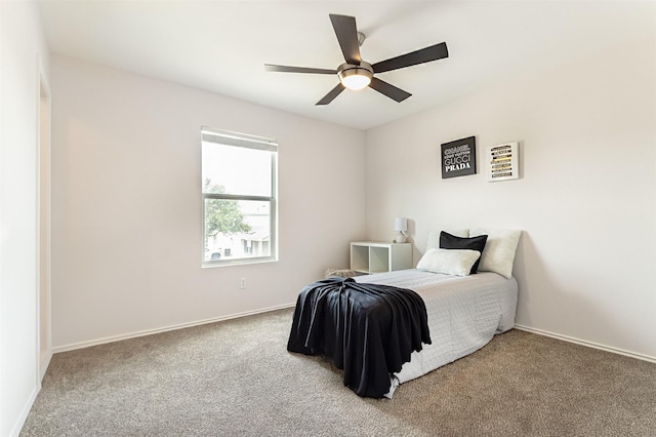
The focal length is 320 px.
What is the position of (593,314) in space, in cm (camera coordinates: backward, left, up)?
(-276, -231, -83)

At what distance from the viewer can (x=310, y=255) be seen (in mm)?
4391

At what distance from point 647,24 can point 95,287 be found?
495 centimetres

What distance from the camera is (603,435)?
1609 mm

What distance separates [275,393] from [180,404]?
0.56 metres

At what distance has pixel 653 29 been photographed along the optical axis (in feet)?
7.88

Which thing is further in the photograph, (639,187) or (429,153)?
(429,153)

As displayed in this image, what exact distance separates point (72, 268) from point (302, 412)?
95.0 inches

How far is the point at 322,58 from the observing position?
9.15 feet

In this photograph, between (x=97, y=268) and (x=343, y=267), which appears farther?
(x=343, y=267)

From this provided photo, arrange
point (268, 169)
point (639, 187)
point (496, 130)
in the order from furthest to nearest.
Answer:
1. point (268, 169)
2. point (496, 130)
3. point (639, 187)

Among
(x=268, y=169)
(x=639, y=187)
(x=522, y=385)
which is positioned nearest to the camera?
(x=522, y=385)

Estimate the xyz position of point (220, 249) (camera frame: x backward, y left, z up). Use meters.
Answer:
(-3.68, 1.24, -0.36)

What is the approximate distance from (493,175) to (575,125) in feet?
2.66

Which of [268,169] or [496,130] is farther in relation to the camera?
[268,169]

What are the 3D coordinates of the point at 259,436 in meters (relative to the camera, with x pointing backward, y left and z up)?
(-1.62, 0.35, -1.11)

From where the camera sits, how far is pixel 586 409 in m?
1.82

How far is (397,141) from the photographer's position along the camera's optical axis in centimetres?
452

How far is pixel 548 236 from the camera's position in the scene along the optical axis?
9.96 feet

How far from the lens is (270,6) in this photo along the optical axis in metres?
2.13

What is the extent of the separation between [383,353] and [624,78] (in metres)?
2.93

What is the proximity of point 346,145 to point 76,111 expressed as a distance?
3227 mm

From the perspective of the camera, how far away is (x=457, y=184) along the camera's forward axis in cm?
380
